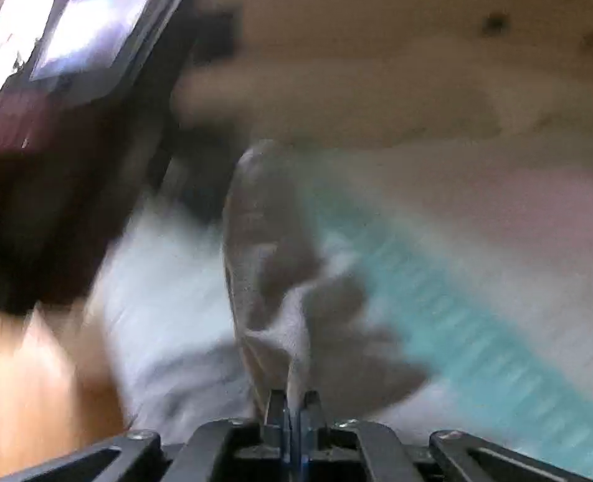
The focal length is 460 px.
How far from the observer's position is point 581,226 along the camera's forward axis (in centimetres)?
57.8

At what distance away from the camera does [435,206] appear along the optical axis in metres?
0.64

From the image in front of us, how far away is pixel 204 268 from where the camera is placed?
1.727 ft

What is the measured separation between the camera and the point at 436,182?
0.70m

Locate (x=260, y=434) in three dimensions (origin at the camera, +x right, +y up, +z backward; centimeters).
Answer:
(-0.8, -4.4, -10.0)

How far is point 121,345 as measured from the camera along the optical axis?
1.403 feet

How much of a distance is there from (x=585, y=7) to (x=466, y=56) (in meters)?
0.69

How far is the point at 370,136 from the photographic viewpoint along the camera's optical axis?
861mm

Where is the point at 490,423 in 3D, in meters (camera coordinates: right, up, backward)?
(0.154, -0.139, -0.323)

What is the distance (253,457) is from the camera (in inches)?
3.58

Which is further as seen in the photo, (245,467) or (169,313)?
(169,313)

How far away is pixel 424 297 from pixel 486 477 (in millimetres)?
409

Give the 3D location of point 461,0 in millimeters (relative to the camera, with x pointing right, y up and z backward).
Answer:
(502, 757, -1244)

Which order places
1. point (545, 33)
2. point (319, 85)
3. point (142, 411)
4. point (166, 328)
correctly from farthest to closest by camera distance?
point (545, 33) → point (319, 85) → point (166, 328) → point (142, 411)

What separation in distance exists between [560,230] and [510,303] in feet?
0.67

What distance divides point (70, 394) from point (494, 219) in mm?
1198

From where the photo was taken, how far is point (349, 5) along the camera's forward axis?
1148 millimetres

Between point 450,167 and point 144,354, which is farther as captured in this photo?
point 450,167

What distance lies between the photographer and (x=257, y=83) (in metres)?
0.80

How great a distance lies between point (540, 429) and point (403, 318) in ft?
0.56

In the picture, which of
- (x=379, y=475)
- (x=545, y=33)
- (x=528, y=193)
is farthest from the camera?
(x=545, y=33)

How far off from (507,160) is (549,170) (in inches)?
3.20

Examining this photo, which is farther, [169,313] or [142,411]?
[169,313]
